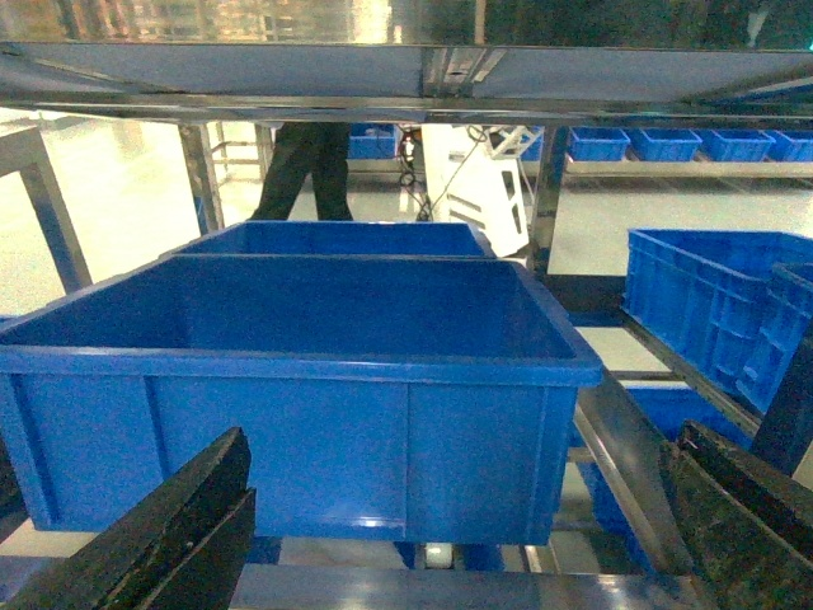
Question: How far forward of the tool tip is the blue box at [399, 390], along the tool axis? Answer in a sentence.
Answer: The approach-axis offset between the TCP and the blue box at [399, 390] is 21 centimeters.

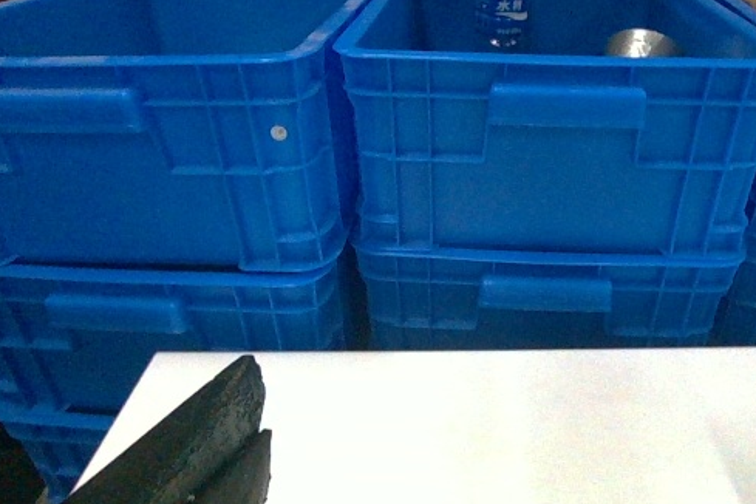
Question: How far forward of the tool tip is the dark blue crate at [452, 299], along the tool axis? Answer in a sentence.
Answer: The approach-axis offset between the TCP and the dark blue crate at [452, 299] is 34 centimeters.

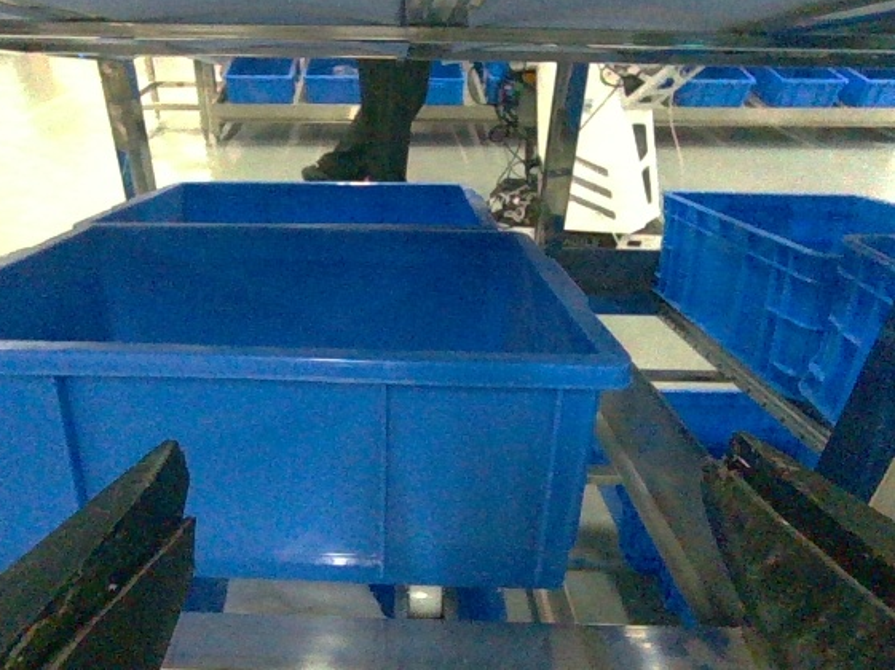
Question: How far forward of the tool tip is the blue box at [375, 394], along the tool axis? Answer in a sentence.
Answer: The approach-axis offset between the TCP and the blue box at [375, 394] is 21 centimeters.

